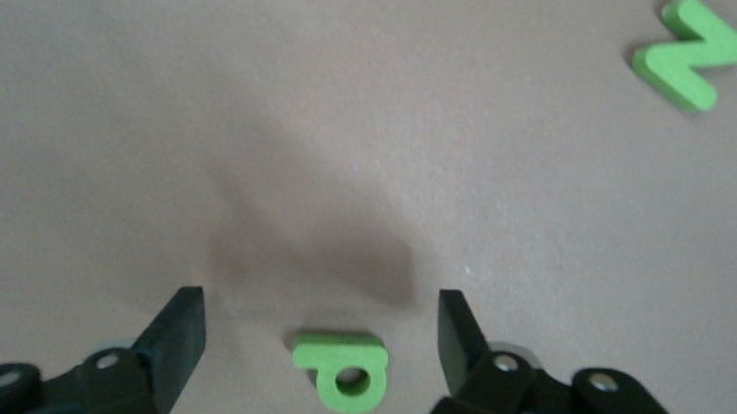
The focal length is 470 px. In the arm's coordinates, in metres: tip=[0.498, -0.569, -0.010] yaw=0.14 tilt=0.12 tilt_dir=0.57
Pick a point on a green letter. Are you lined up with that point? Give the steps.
Green letter: pixel (343, 373)
Where the gripper would land: (320, 322)
Offset right in the image ≈ 0.007 m
Offset up in the image ≈ -0.016 m
Image right, in the arm's axes = (cos(yaw), sin(yaw)) = (cos(0.14), sin(0.14)) = (0.990, 0.140)
Image up, in the arm's axes = (-sin(yaw), cos(yaw)) = (-0.140, 0.990)
Move = offset right × image right + offset up × image up = 0.007 × (0.990, 0.140) + (-0.016) × (-0.140, 0.990) = (0.009, -0.015) m
Target = tip + move = (0.498, -0.569) + (0.009, -0.015) = (0.507, -0.584) m
Length of the move = √(0.009² + (-0.015)²) = 0.017 m
Lined up (within 0.02 m)? 0.017 < 0.02, so yes
